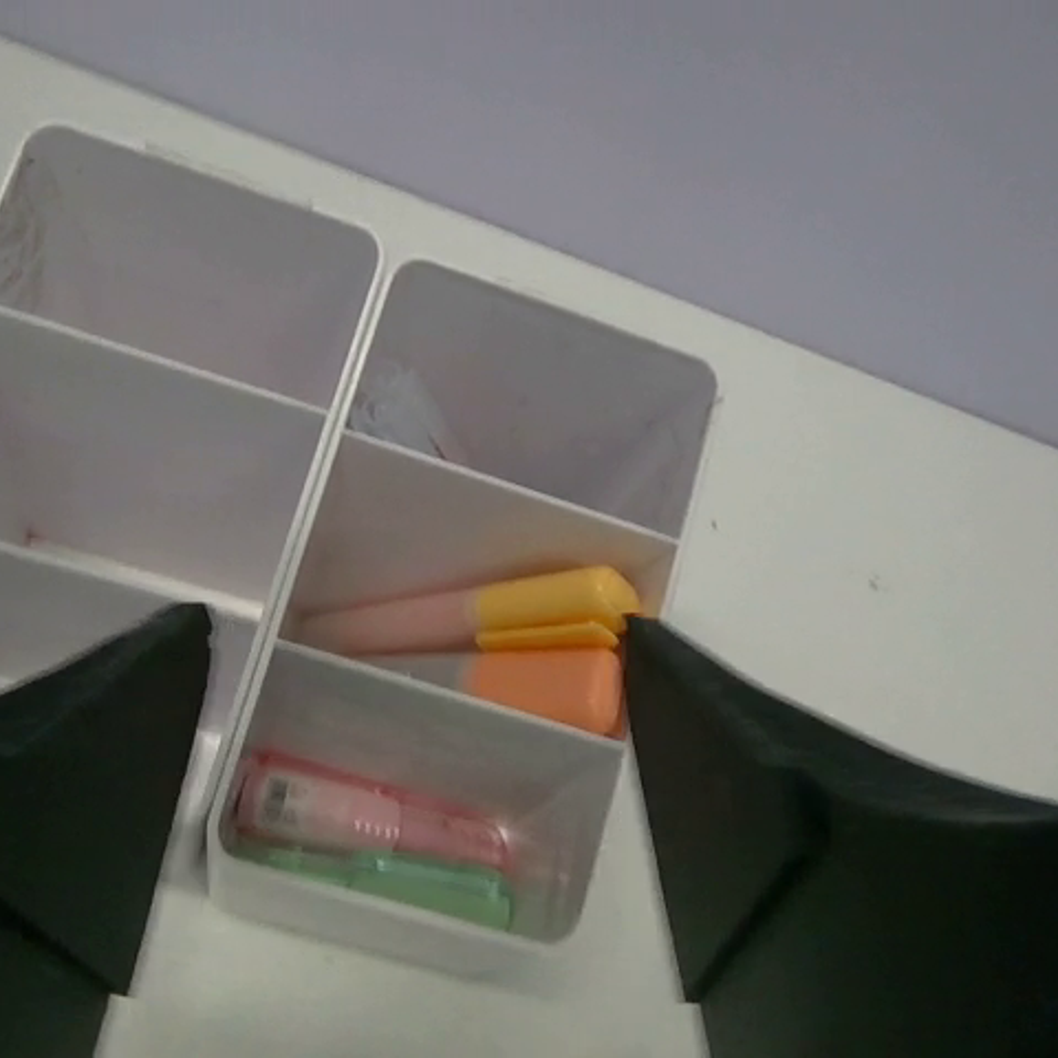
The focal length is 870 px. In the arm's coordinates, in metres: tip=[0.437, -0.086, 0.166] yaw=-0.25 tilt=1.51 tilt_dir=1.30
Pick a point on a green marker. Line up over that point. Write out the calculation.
Green marker: pixel (413, 887)
Spot straight below the gripper: (290, 847)
Offset right in the image: about 0.036 m
Offset up in the image: about -0.010 m
Image right, in the arm's axes = (cos(yaw), sin(yaw)) = (cos(-0.25), sin(-0.25)) = (0.969, -0.247)
Image up, in the arm's axes = (-sin(yaw), cos(yaw)) = (0.247, 0.969)
Move = offset right * image right + offset up * image up = 0.036 * (0.969, -0.247) + (-0.010) * (0.247, 0.969) = (0.032, -0.019) m
Goal = tip + move = (0.437, -0.086) + (0.032, -0.019) = (0.469, -0.105) m
Distance to move = sqrt(0.032^2 + (-0.019)^2) = 0.037 m
Lined up already (within 0.02 m)? 0.037 >= 0.02, so no
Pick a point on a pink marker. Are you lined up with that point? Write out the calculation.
Pink marker: pixel (375, 810)
Spot straight below the gripper: (290, 847)
Offset right in the image: about 0.024 m
Offset up in the image: about 0.013 m
Image right, in the arm's axes = (cos(yaw), sin(yaw)) = (cos(-0.25), sin(-0.25)) = (0.969, -0.247)
Image up, in the arm's axes = (-sin(yaw), cos(yaw)) = (0.247, 0.969)
Move = offset right * image right + offset up * image up = 0.024 * (0.969, -0.247) + 0.013 * (0.247, 0.969) = (0.026, 0.007) m
Goal = tip + move = (0.437, -0.086) + (0.026, 0.007) = (0.463, -0.079) m
Distance to move = sqrt(0.026^2 + 0.007^2) = 0.027 m
Lined up (within 0.02 m)? 0.027 >= 0.02, so no
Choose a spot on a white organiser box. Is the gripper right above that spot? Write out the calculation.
White organiser box: pixel (318, 474)
Spot straight below the gripper: (290, 847)
Offset right in the image: about -0.014 m, after correcting for the viewing angle (in raw pixels, the point is right of the landing spot)
Offset up in the image: about 0.063 m
Image right, in the arm's axes = (cos(yaw), sin(yaw)) = (cos(-0.25), sin(-0.25)) = (0.969, -0.247)
Image up, in the arm's axes = (-sin(yaw), cos(yaw)) = (0.247, 0.969)
Move = offset right * image right + offset up * image up = -0.014 * (0.969, -0.247) + 0.063 * (0.247, 0.969) = (0.002, 0.065) m
Goal = tip + move = (0.437, -0.086) + (0.002, 0.065) = (0.439, -0.021) m
Distance to move = sqrt(0.002^2 + 0.065^2) = 0.065 m
Lined up (within 0.02 m)? 0.065 >= 0.02, so no
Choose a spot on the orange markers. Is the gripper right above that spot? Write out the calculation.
Orange markers: pixel (501, 640)
Spot straight below the gripper: (290, 847)
Offset right in the image: about 0.045 m
Offset up in the image: about 0.043 m
Image right, in the arm's axes = (cos(yaw), sin(yaw)) = (cos(-0.25), sin(-0.25)) = (0.969, -0.247)
Image up, in the arm's axes = (-sin(yaw), cos(yaw)) = (0.247, 0.969)
Move = offset right * image right + offset up * image up = 0.045 * (0.969, -0.247) + 0.043 * (0.247, 0.969) = (0.054, 0.031) m
Goal = tip + move = (0.437, -0.086) + (0.054, 0.031) = (0.491, -0.055) m
Distance to move = sqrt(0.054^2 + 0.031^2) = 0.062 m
Lined up (within 0.02 m)? 0.062 >= 0.02, so no
